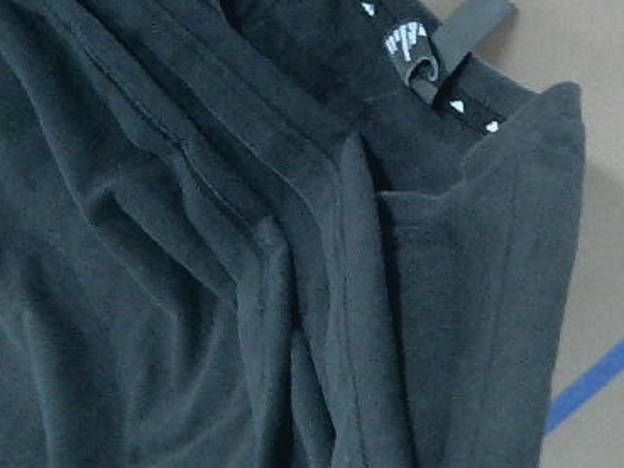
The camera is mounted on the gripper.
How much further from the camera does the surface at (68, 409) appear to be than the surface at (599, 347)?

6.8 centimeters

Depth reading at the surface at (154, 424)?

39.4 centimeters

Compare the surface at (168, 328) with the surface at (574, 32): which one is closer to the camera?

the surface at (574, 32)

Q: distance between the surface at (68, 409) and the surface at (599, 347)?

25.4 centimeters

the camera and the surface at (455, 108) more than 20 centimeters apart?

yep

